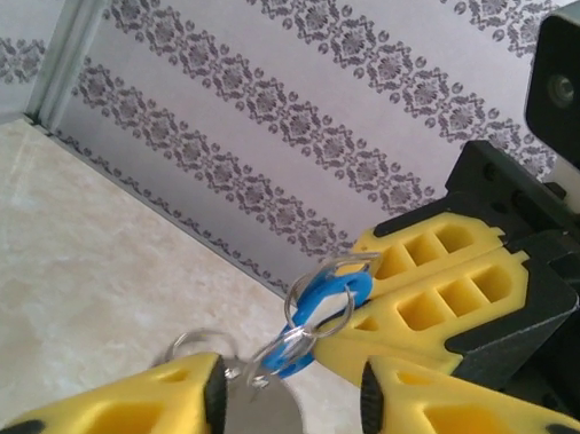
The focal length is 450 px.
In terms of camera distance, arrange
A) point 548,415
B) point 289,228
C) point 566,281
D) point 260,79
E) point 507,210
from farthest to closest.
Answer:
point 289,228
point 260,79
point 507,210
point 566,281
point 548,415

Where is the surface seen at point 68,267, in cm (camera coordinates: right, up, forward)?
(-23.5, -5.3, 47.5)

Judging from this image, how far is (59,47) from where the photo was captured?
0.663m

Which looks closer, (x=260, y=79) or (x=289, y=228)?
(x=260, y=79)

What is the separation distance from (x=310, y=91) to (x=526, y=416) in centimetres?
60.5

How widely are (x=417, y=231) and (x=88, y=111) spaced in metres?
0.699

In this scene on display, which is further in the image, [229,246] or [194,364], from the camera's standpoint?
[229,246]

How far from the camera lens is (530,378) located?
0.517ft

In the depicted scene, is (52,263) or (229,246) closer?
(52,263)

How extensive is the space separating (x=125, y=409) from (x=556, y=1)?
653mm

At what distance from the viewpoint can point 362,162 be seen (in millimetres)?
653

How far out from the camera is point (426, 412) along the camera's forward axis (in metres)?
0.069

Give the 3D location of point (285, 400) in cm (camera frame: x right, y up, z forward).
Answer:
(-0.4, -20.2, 49.7)

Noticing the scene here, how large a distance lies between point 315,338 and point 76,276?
41.7 cm

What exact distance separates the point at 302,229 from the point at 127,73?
35.8 cm

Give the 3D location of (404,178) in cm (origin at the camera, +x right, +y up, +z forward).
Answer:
(16.4, 5.6, 64.9)

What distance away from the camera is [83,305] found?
448 mm

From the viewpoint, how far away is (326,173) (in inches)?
26.40

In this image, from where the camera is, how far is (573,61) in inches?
4.56

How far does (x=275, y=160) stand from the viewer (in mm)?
680

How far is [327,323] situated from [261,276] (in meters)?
0.628

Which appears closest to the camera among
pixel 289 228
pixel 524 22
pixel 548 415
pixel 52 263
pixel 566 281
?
pixel 548 415

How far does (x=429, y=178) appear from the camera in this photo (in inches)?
25.26
